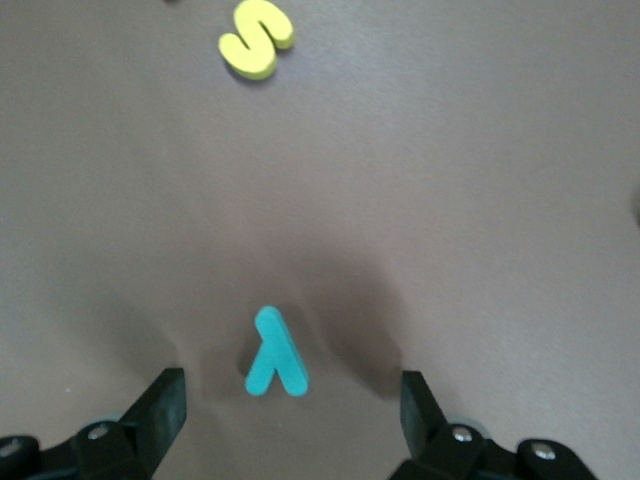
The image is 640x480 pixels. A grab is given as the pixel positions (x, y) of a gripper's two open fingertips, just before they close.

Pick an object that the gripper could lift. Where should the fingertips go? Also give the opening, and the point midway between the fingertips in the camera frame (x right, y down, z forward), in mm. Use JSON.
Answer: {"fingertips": [[221, 346], [334, 346]], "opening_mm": 44, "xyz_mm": [-17, 41, 151]}

